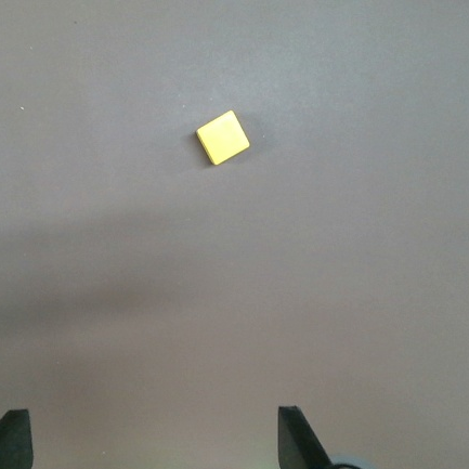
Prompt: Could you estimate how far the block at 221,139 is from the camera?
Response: Looks like 52.8 centimetres.

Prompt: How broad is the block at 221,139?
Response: Around 5.4 centimetres across.

